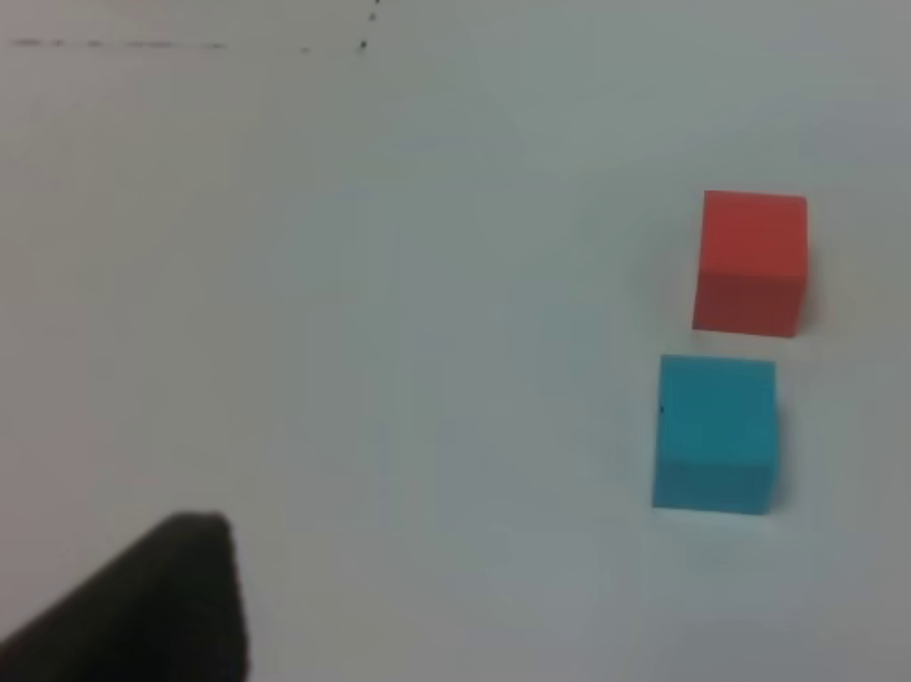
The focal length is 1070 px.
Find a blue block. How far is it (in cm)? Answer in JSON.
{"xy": [715, 401], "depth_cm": 35.6}
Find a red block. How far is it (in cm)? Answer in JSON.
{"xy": [755, 232], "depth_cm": 39.4}
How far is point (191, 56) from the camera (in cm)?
52.9
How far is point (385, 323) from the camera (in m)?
0.422
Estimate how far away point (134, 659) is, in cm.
9.5
